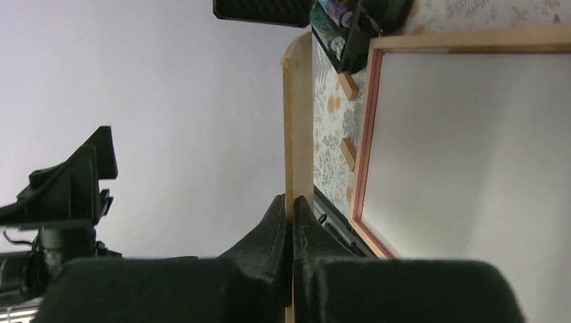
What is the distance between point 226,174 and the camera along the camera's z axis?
89.9 cm

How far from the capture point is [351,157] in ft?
1.993

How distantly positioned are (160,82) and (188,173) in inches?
9.83

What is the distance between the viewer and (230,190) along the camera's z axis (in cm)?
91.5

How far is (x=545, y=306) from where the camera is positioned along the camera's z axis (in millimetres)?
267

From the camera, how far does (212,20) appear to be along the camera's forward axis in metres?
0.784

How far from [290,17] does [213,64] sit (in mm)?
244

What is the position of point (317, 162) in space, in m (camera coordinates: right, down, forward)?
(0.084, 0.003, 0.836)

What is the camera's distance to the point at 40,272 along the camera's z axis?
390 mm

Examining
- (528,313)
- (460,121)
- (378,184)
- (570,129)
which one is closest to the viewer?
(570,129)

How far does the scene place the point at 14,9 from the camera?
2.254 ft

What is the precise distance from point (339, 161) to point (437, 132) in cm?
31.7

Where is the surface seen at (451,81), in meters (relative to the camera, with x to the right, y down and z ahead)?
(0.196, -0.095, 0.365)

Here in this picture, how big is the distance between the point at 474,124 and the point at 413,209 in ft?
0.507

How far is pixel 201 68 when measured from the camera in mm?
808

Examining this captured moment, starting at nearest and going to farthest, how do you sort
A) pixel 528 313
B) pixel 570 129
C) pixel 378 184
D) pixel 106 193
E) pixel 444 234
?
pixel 570 129
pixel 528 313
pixel 444 234
pixel 106 193
pixel 378 184

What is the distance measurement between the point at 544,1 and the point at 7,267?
0.618 metres

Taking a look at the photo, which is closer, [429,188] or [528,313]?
[528,313]

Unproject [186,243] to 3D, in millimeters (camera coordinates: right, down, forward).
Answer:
(-291, 240, 927)

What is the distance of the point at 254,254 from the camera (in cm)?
7.7

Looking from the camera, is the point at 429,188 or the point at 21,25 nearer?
the point at 429,188

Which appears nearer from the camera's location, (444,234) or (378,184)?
(444,234)

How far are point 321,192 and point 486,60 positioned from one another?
0.536 meters
